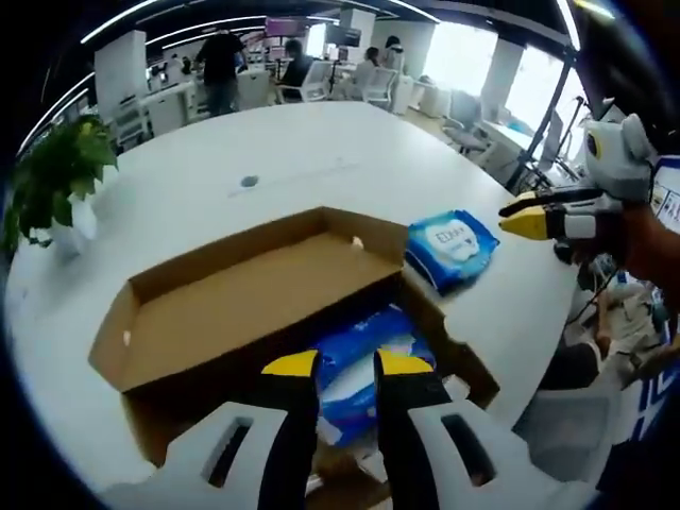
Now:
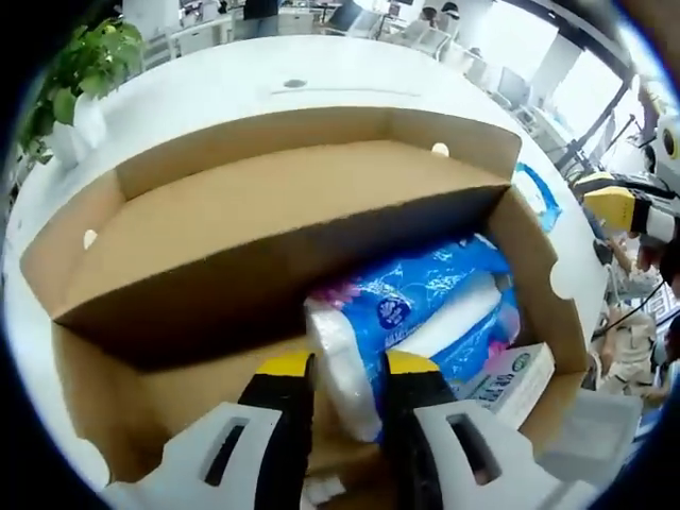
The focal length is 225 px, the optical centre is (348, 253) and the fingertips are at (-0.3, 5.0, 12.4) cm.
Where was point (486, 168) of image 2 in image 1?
[386, 259]
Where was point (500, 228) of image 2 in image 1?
[404, 299]
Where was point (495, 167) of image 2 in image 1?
[392, 257]
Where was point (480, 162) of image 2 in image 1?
[383, 253]
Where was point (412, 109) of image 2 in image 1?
[338, 209]
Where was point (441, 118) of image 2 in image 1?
[355, 218]
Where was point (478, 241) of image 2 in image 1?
[391, 309]
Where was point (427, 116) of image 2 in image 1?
[346, 216]
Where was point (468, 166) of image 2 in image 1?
[375, 258]
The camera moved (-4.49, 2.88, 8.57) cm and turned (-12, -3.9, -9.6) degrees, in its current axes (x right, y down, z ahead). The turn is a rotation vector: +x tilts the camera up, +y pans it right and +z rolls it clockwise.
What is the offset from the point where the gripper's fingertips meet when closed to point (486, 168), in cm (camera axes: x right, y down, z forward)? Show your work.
In image 1: (386, 259)
Lens distortion: too large to triangulate
Depth: about 13.7 cm
Right of the camera: about 10.4 cm
Down from the camera: about -6.4 cm
Offset = (right, down, depth) - fingertips = (10.4, -6.4, 13.7) - (-0.3, 5.0, 12.4) = (10.7, -11.4, 1.3) cm
If I closed now, would that point be between the fingertips? no
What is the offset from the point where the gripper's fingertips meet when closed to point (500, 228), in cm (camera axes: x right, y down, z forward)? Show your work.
In image 1: (404, 299)
Lens distortion: too large to triangulate
Depth: about 13.4 cm
Right of the camera: about 11.0 cm
Down from the camera: about -1.7 cm
Offset = (right, down, depth) - fingertips = (11.0, -1.7, 13.4) - (-0.3, 5.0, 12.4) = (11.3, -6.7, 1.0) cm
If I closed now, would that point be between the fingertips? no
